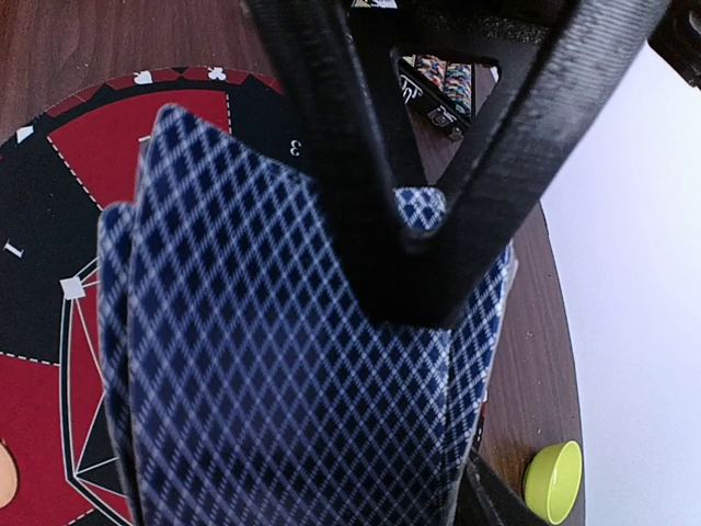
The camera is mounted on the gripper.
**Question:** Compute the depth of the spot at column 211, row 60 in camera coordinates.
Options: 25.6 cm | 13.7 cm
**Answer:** 25.6 cm

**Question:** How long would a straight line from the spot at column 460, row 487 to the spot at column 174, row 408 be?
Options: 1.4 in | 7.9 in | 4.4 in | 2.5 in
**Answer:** 2.5 in

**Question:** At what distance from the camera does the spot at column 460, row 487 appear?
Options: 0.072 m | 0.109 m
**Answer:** 0.072 m

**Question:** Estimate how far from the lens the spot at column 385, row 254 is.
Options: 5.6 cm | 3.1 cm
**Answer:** 5.6 cm

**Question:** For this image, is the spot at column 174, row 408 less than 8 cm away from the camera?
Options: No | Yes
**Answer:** Yes

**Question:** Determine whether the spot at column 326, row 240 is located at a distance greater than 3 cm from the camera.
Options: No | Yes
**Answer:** Yes

